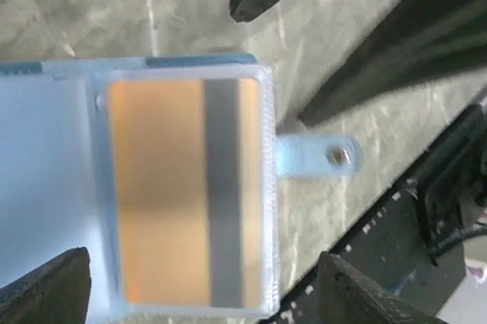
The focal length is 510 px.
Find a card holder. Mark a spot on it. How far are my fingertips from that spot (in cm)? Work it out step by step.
Where the fingertips would meet: at (202, 261), depth: about 14.9 cm
Card holder: at (30, 162), depth: about 17.2 cm
Forward = object depth - fingertip depth = 17.2 - 14.9 = 2.3 cm
Right of the fingertips: about -5.9 cm
Down from the fingertips: about -3.1 cm
Total distance = sqrt(forward^2 + right^2 + down^2) = sqrt(2.3^2 + (-5.9)^2 + (-3.1)^2) = 7.1 cm
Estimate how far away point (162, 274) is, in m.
0.205
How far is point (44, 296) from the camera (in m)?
0.111
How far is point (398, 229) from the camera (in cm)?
35.2
